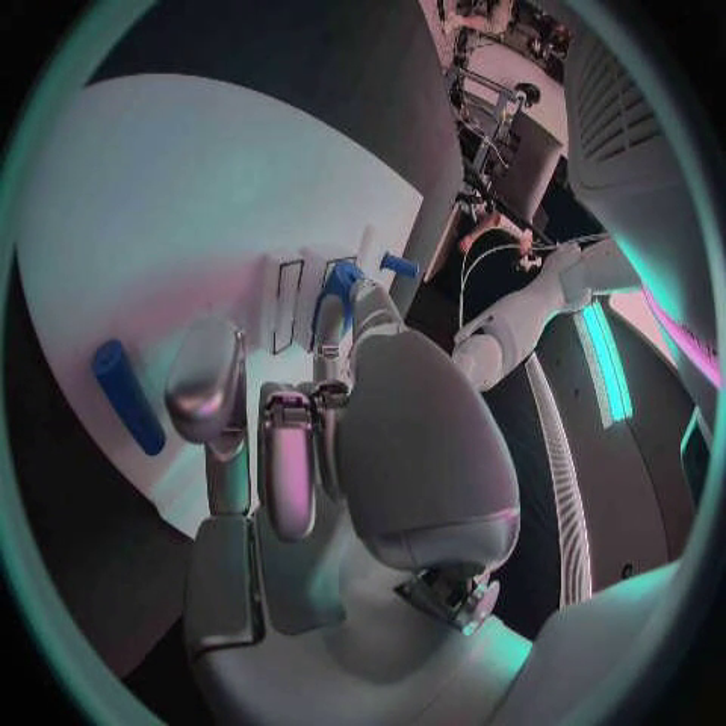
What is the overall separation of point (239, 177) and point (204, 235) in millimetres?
26

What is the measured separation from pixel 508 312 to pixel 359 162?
352 millimetres

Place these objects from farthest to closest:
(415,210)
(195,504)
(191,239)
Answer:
1. (415,210)
2. (195,504)
3. (191,239)

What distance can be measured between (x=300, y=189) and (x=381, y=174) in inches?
3.90

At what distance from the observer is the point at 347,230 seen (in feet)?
0.52

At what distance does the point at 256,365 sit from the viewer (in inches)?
5.57

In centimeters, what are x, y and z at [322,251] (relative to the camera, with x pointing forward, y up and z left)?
(14.7, 6.7, 2.7)

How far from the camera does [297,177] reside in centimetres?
9.3

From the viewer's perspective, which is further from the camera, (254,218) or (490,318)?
(490,318)

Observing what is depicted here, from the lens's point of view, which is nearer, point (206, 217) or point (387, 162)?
point (206, 217)

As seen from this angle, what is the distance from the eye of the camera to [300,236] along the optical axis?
119 mm

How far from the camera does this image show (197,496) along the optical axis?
0.436ft

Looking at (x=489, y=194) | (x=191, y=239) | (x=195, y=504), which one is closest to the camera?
(x=191, y=239)

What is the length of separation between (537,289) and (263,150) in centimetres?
50.6

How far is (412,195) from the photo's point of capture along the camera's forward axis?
239 mm

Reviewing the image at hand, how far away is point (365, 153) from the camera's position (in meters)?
0.12

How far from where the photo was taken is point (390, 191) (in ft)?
0.61

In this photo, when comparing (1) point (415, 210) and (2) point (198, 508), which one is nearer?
(2) point (198, 508)

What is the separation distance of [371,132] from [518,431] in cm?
218.1

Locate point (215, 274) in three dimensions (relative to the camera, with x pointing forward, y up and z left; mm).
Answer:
(82, 34, 69)

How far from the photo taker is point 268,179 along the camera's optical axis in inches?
3.15

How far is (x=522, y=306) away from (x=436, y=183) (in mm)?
253

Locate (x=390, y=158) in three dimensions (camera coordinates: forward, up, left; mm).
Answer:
(156, 155, -31)
